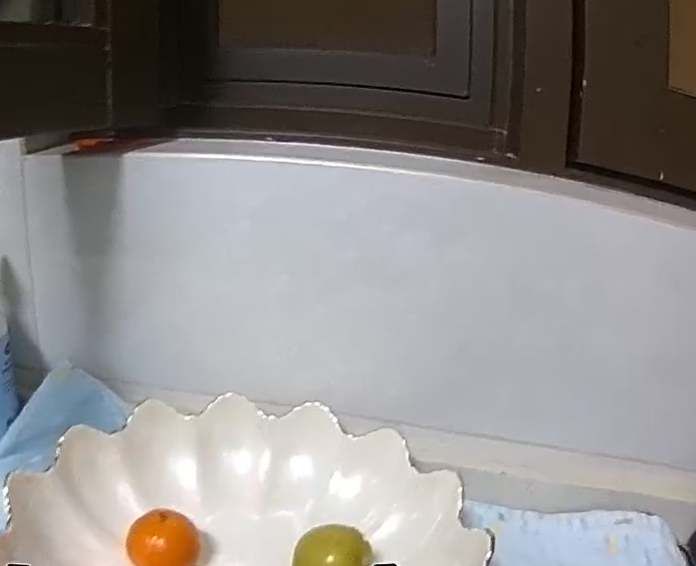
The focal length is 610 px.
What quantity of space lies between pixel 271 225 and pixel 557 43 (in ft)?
0.872

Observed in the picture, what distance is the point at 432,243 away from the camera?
41.8cm

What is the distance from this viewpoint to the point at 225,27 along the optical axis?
1.765 feet

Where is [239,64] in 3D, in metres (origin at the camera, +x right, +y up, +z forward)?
(-0.090, 0.206, 0.542)

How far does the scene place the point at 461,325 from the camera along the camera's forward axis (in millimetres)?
431

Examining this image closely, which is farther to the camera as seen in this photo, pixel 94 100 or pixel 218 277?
pixel 218 277

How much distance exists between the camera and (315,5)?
0.528 metres

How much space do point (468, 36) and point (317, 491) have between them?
40.4 cm

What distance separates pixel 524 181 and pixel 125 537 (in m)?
0.366

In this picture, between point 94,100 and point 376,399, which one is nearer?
point 94,100

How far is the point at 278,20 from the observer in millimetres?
534

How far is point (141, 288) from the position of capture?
44.6 cm

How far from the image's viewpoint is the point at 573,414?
43.9 cm

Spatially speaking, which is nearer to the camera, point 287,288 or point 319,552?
point 319,552

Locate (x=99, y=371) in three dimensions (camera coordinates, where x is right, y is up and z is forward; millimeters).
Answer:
(-204, -70, 471)

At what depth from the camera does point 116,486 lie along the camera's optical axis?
14.91 inches
